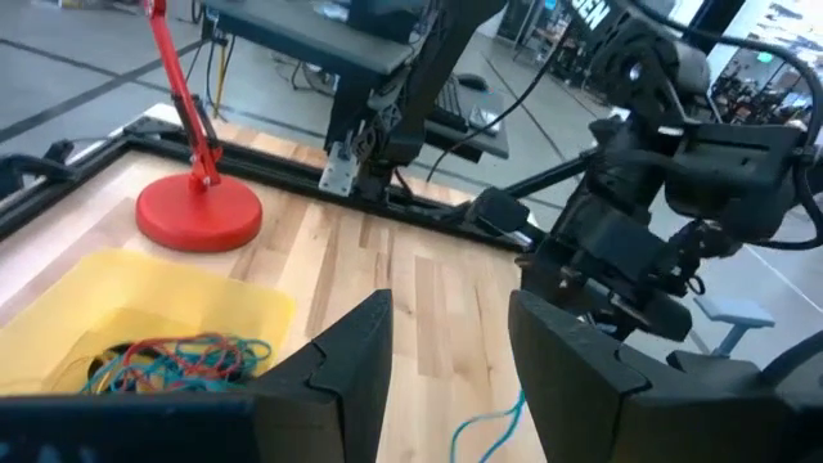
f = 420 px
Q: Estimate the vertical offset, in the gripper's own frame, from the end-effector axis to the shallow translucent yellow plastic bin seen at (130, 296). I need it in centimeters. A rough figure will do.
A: 14 cm down.
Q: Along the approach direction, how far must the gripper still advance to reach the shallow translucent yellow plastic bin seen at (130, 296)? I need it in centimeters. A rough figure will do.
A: ~26 cm.
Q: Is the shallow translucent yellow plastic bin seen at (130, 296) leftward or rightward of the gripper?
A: Left.
